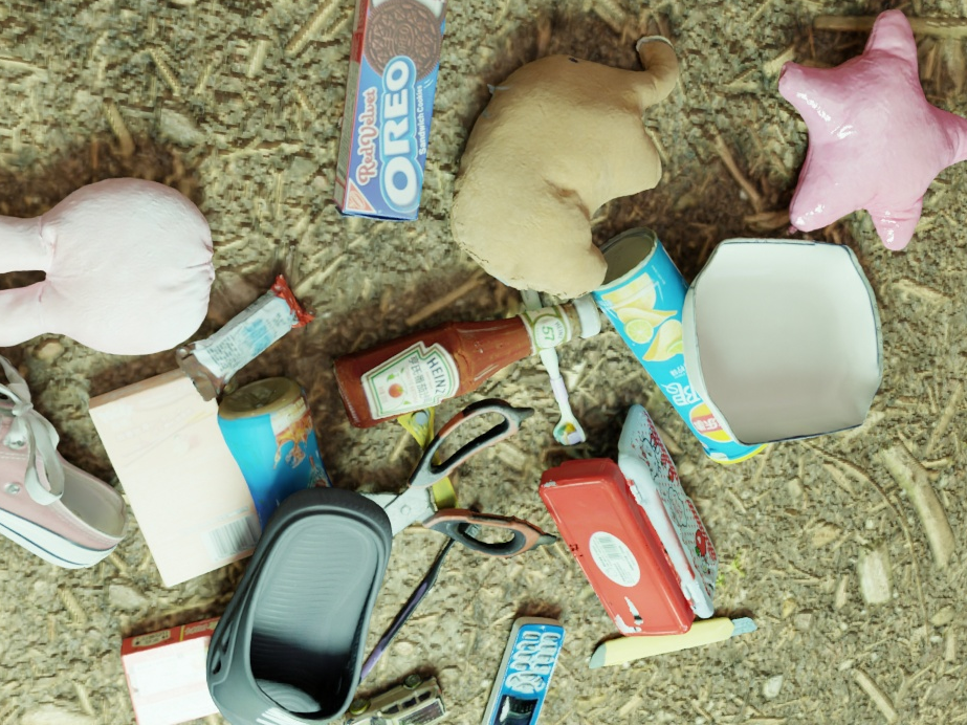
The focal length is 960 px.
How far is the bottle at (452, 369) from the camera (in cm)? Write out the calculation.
Edge pixels: (341, 397), (598, 310)
Real span parallel to the image plane ≈ 20.6 cm
Span in the image = √((598 − 341)² + (397 − 310)²) = 271 px
Depth = focal length × real span ÷ span in the image = 960 × 20.6 ÷ 271 = 73.0 cm
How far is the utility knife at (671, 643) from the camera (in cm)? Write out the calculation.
Edge pixels: (590, 658), (753, 619)
Real span parallel to the image plane ≈ 16.0 cm
Span in the image = √((753 − 590)² + (658 − 619)²) = 168 px
Depth = focal length × real span ÷ span in the image = 960 × 16.0 ÷ 168 = 91.4 cm
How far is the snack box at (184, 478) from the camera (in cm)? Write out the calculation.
Edge pixels: (140, 381), (216, 569)
Real span parallel to the image plane ≈ 15.1 cm
Span in the image = √((216 − 140)² + (569 − 381)²) = 203 px
Depth = focal length × real span ÷ span in the image = 960 × 15.1 ÷ 203 = 71.4 cm
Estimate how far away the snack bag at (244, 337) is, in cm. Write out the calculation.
Edge pixels: (189, 377), (296, 297)
Real span parallel to the image plane ≈ 9.6 cm
Span in the image = √((296 − 189)² + (377 − 297)²) = 134 px
Depth = focal length × real span ÷ span in the image = 960 × 9.6 ÷ 134 = 68.8 cm
